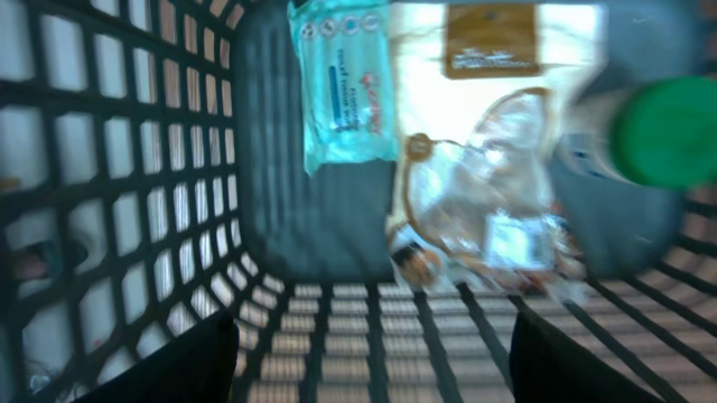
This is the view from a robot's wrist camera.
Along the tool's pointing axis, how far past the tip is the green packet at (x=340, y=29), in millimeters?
219

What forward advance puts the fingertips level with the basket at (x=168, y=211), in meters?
0.107

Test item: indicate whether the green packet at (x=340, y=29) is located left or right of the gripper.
left

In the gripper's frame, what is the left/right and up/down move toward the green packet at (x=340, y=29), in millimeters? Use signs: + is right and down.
(-14, -69)

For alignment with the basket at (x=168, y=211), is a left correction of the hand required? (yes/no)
Yes.

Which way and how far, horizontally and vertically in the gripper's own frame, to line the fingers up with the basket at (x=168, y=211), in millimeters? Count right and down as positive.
(-105, 20)

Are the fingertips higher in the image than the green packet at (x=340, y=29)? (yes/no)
No.

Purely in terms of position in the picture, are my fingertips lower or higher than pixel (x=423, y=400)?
Higher.

